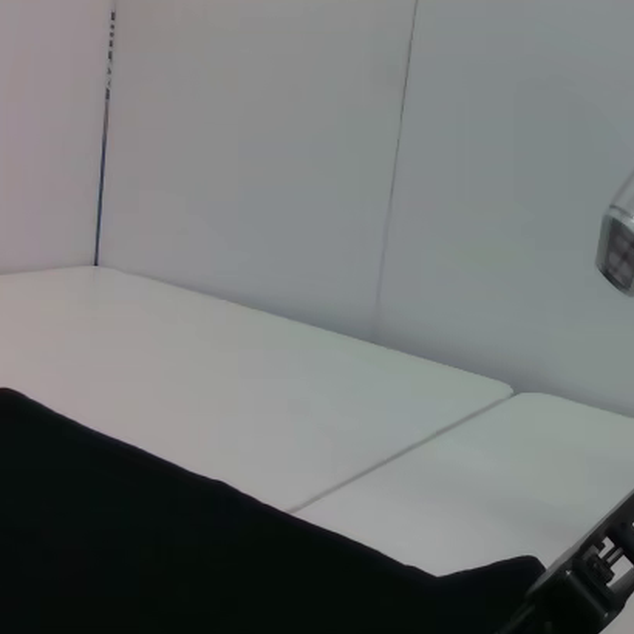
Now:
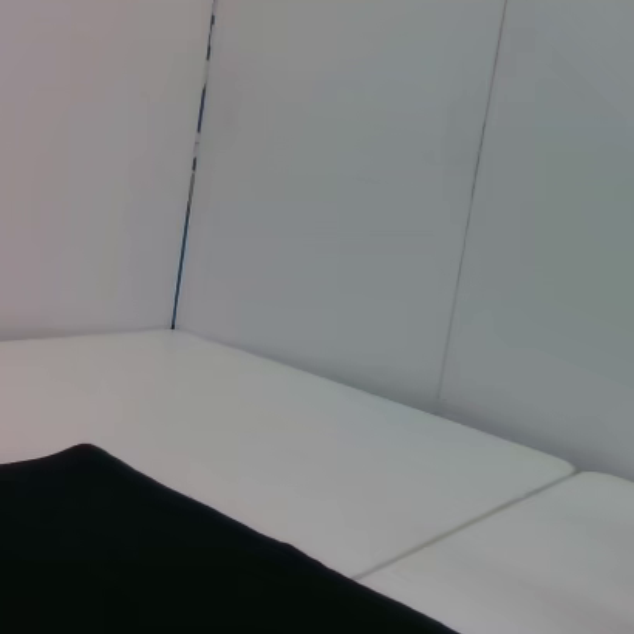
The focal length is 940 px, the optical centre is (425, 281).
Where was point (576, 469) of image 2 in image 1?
[514, 390]
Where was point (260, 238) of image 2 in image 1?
[182, 168]
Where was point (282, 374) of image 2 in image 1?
[212, 309]
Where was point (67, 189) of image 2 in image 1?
out of view
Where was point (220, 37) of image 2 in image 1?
out of view
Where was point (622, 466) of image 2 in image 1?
[560, 385]
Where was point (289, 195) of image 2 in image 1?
[211, 121]
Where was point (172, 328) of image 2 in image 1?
[95, 265]
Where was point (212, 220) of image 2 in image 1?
[130, 150]
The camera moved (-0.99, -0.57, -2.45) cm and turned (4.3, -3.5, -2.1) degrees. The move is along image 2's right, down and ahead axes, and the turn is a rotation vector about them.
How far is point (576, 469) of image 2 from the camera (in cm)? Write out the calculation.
Same point in image 1: (514, 390)
Lens distortion: small
Without the rotation = (514, 390) rotated by (-4.3, 3.5, 2.1) degrees = (568, 468)
Shift in x = 568 - 576 = -8 px, too small to triangulate
Estimated depth: about 94.2 cm
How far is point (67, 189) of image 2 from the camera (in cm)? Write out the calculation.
Same point in image 1: out of view, so can't triangulate
Estimated depth: about 104.5 cm
